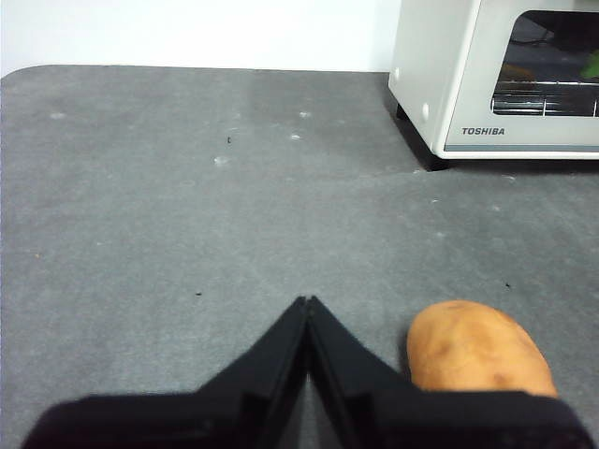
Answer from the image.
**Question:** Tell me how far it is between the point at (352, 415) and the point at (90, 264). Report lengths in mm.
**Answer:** 292 millimetres

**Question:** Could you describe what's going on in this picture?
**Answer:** A mostly empty dark grey surface stretches out in front of a pale wall, with part of a white appliance at the top right. A rounded orange-tan item sits at the lower right. The dark jaws of a gripper reach in from the bottom edge.

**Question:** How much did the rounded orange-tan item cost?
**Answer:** Can't tell from the photo.

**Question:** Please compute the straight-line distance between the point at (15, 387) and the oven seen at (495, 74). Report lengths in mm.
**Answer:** 412 millimetres

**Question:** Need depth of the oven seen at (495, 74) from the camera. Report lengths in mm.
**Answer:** 369 millimetres

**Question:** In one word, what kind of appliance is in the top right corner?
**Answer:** Oven

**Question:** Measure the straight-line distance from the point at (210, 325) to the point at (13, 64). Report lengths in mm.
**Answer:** 659 millimetres

